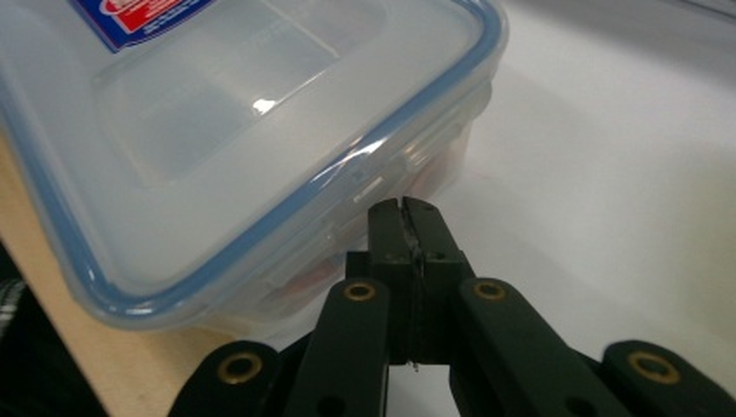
Is pixel 608,249 out past 300 millimetres from the camera? Yes or no?
No.

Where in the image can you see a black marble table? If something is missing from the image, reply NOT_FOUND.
NOT_FOUND

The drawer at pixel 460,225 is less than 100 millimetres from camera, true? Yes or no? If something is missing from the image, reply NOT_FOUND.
NOT_FOUND

Estimate the camera's range to the white tabletop at pixel 625,200. If something is missing from the image, reply NOT_FOUND.
About 144 millimetres.

